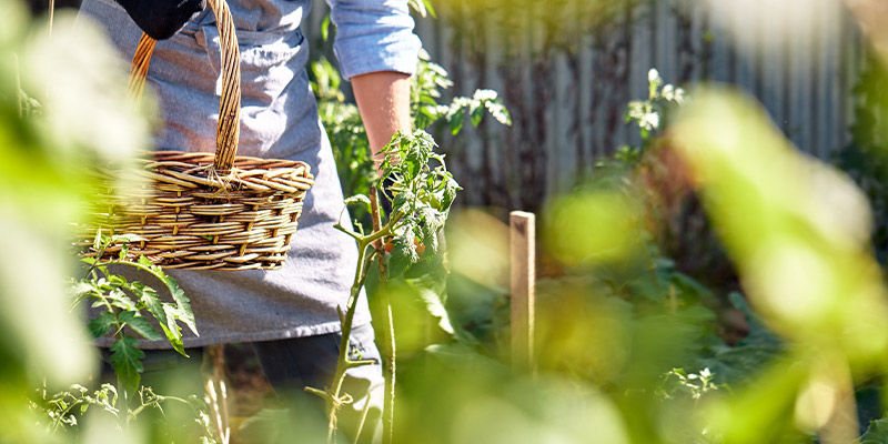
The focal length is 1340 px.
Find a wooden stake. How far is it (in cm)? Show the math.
Position in the image: (523, 286)
Endpoints: (522, 211), (523, 367)
Apparent span = √((523 - 522)² + (367 - 211)²) = 156 px
Real span ≈ 28.0 cm
Depth = focal length × real span / apparent span = 1340 × 28.0 / 156 = 240.5 cm
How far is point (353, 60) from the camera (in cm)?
214.0
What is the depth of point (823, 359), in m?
0.989
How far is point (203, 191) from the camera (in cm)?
176.7
